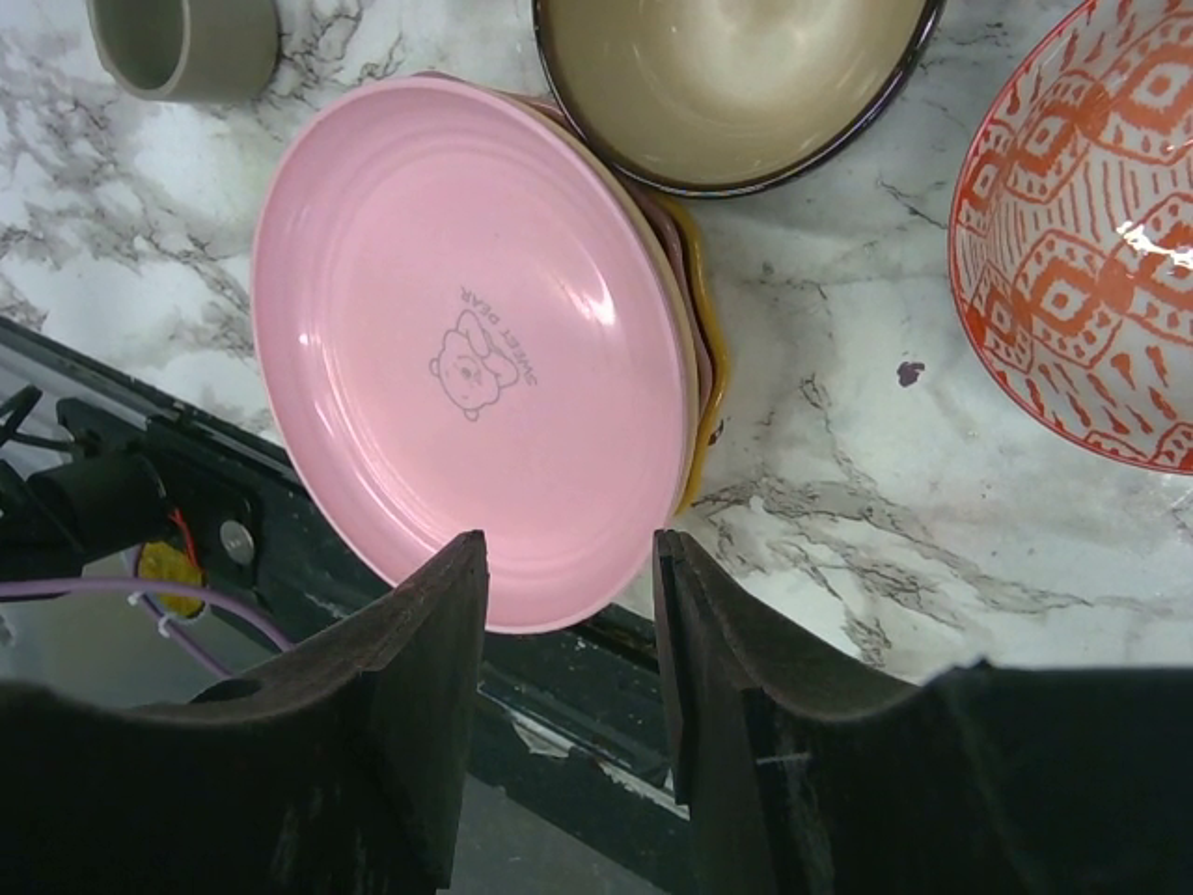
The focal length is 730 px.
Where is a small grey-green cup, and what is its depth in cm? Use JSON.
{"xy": [209, 32], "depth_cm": 29.4}
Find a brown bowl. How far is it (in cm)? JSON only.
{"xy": [705, 97], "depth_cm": 23.9}
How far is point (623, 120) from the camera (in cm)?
22.0
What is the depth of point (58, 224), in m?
0.46
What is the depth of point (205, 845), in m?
0.05
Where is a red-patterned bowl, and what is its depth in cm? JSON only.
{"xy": [1070, 234], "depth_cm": 20.5}
